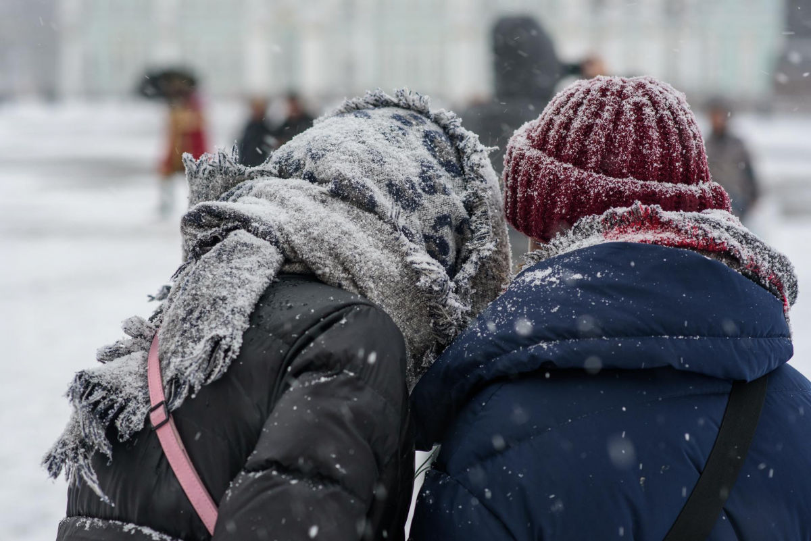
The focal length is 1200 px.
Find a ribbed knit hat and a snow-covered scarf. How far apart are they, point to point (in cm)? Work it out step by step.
Ribbed knit hat: at (607, 155), depth: about 145.0 cm
Snow-covered scarf: at (326, 227), depth: about 135.6 cm
Offset in the image plane: about 34.5 cm
Depth offset = 145.0 - 135.6 = 9.4 cm
Distance = sqrt(offset in the image plane^2 + depth offset^2) = sqrt(34.5^2 + 9.4^2) = 35.8 cm
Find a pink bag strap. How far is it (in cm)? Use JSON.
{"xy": [176, 444], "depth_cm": 126.1}
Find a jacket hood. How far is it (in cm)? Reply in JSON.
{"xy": [609, 326], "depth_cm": 127.7}
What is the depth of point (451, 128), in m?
1.567
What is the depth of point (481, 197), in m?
1.542
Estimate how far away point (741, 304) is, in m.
1.298
